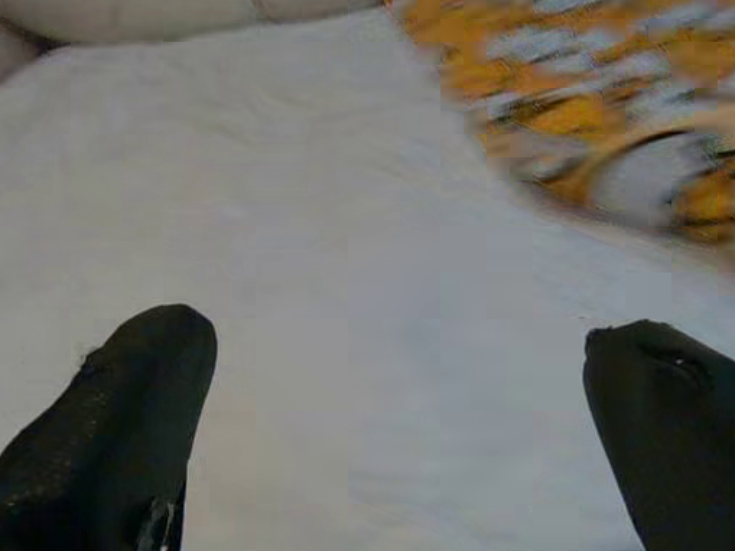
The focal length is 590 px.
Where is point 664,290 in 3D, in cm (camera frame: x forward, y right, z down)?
(42.4, 21.1, 1.1)

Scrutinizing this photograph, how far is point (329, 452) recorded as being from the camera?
13.38 inches

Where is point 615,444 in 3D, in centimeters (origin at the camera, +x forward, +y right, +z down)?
(9.1, 3.8, 2.6)

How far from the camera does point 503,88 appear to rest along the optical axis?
731mm

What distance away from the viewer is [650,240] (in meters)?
0.471

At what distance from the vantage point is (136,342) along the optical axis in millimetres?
83

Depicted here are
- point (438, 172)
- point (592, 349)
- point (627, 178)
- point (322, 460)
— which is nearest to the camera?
point (592, 349)

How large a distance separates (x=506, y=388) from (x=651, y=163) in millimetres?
220

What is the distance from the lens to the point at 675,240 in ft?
1.515

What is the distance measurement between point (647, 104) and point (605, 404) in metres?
0.594

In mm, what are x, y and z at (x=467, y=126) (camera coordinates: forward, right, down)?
(680, 113, -168)

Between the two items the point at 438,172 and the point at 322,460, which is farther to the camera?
the point at 438,172

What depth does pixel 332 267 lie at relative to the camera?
48.2 cm

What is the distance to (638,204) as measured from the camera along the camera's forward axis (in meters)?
0.473

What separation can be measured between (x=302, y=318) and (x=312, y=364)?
0.049 metres

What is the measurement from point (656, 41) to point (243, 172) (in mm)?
608

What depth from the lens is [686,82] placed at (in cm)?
70.1

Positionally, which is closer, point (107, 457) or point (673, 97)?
point (107, 457)

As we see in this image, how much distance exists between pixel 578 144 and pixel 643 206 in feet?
0.412

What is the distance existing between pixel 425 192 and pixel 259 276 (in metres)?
0.186

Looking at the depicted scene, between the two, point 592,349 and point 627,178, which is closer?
point 592,349

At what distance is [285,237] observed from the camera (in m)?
0.525

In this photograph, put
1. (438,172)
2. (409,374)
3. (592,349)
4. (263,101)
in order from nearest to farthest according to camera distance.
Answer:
1. (592,349)
2. (409,374)
3. (438,172)
4. (263,101)
